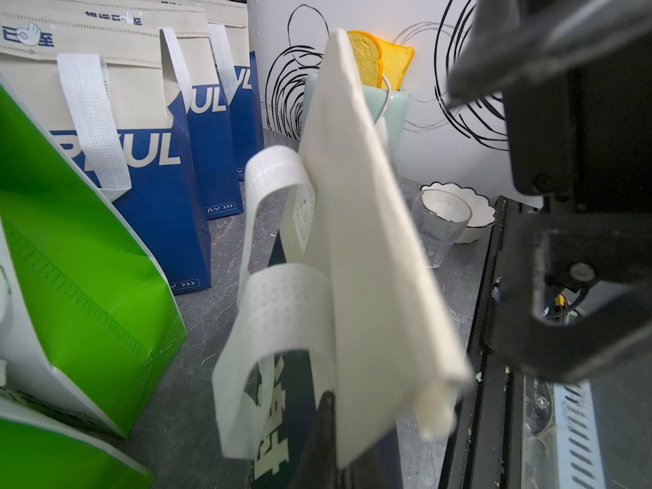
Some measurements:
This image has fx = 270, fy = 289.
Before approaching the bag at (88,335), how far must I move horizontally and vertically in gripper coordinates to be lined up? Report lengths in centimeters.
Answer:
You'd move 16.9 cm left and 4.5 cm down.
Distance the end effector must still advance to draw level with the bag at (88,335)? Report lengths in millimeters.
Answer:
Around 78 mm to go.
